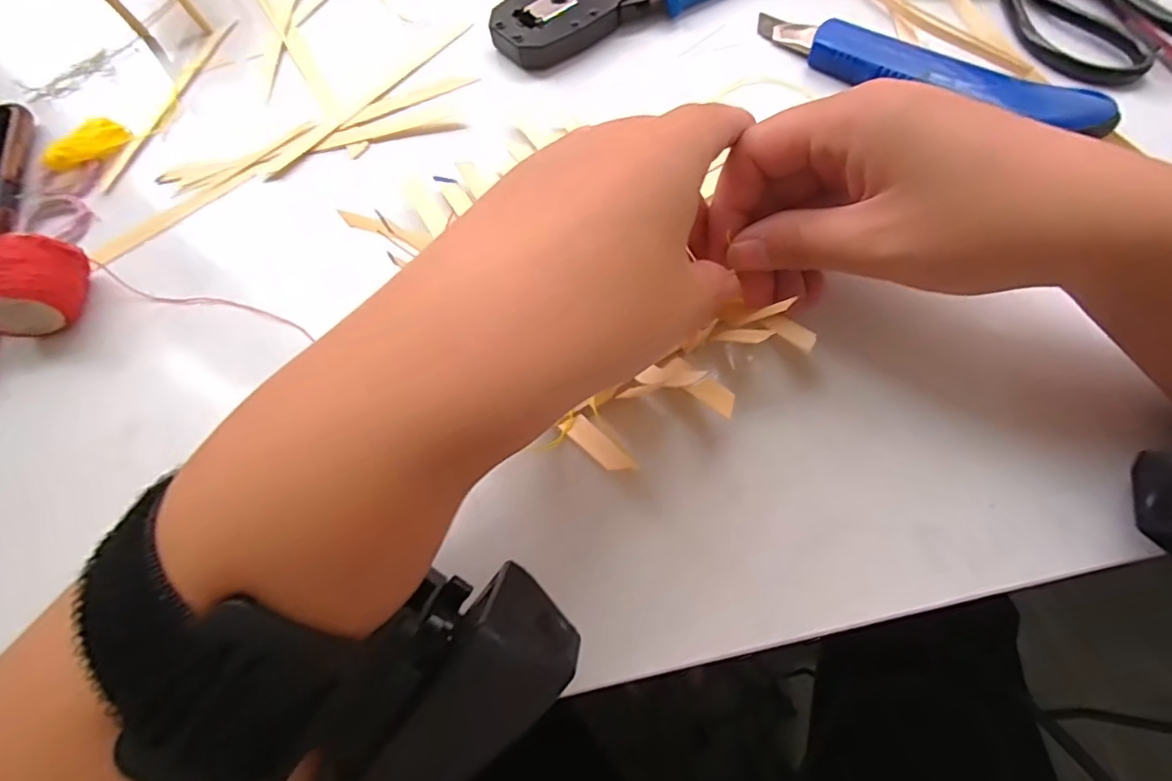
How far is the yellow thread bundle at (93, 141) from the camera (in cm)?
28.6
